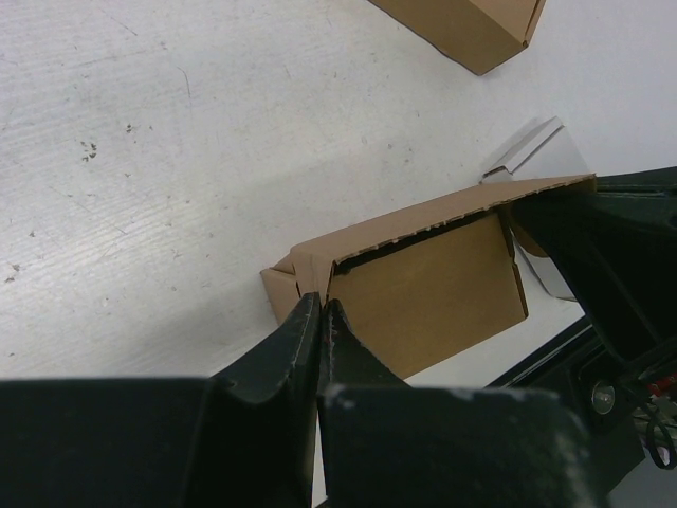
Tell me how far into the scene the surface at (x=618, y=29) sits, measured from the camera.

41.7 cm

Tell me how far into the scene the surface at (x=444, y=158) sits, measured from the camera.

33.0 cm

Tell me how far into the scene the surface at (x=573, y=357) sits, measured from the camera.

37.3 cm

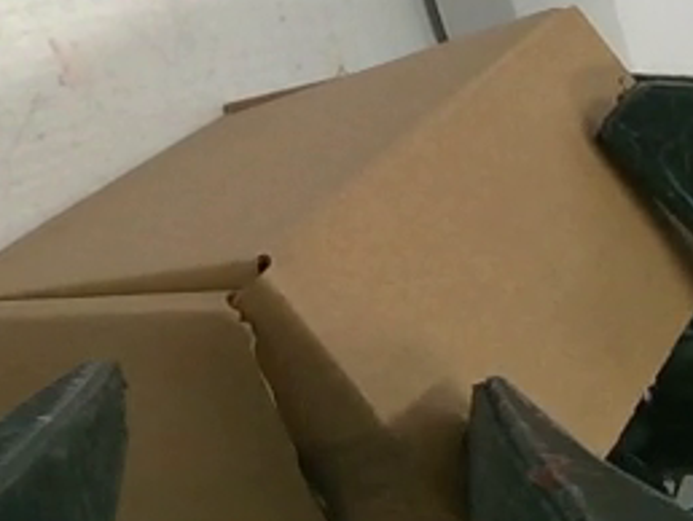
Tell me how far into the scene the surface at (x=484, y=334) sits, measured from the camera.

16.2 cm

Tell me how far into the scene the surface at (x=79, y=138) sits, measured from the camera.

24.4 cm

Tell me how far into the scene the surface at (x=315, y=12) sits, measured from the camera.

31.2 cm

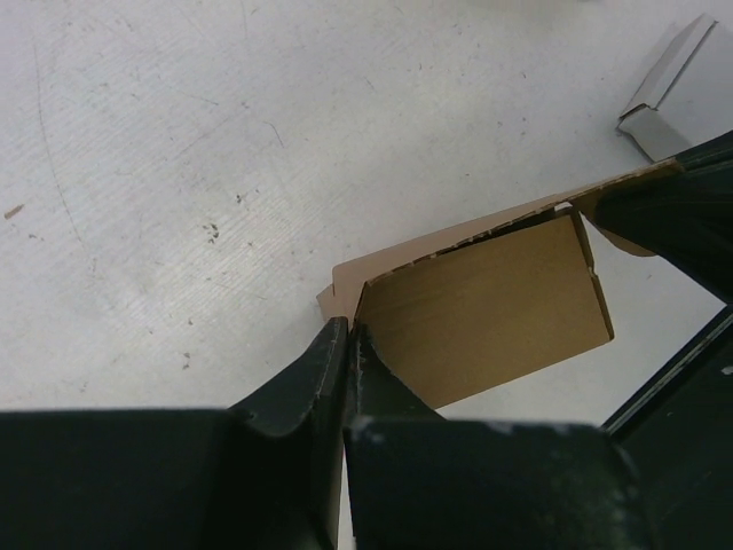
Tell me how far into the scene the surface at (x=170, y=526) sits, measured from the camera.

2.9 cm

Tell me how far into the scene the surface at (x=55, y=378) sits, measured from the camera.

26.0 cm

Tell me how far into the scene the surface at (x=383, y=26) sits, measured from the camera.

28.7 cm

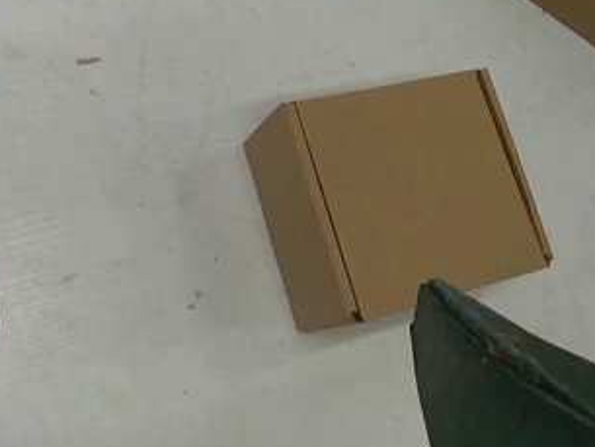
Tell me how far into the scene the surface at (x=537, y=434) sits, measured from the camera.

9.1 cm

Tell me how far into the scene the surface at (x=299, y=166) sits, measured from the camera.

34.0 cm

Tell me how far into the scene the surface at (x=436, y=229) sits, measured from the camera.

35.4 cm

